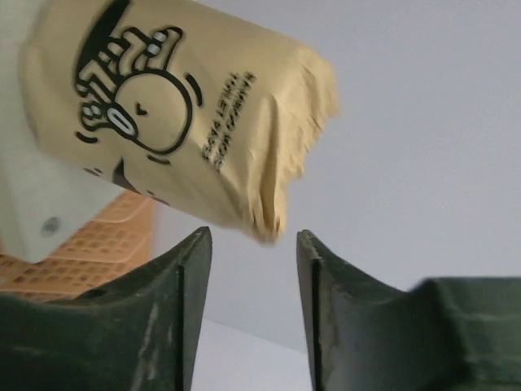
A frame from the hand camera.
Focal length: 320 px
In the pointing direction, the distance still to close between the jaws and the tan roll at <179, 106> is 25 mm.
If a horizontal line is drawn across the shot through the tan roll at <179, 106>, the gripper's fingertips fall below it.
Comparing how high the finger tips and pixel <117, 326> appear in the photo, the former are higher.
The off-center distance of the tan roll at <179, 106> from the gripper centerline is 32 mm left.
